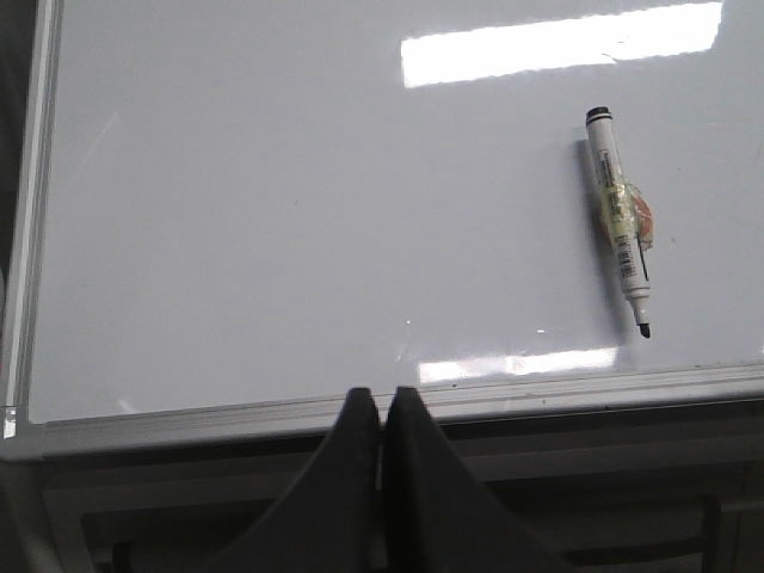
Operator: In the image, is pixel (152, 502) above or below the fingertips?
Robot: Pixel (152, 502) appears below the fingertips in the image.
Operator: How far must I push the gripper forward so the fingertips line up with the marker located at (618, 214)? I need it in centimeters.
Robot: Around 22.3 cm to go.
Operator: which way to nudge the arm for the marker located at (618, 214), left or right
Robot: right
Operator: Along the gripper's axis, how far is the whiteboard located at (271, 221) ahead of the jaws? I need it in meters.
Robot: Around 0.256 m to go.
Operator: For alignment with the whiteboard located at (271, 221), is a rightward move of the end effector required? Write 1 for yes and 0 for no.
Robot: 0
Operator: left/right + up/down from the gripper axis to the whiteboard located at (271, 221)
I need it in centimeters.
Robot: It's 6.5 cm to the left and 3.2 cm down.
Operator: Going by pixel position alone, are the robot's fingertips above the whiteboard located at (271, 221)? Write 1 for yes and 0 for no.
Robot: 0.
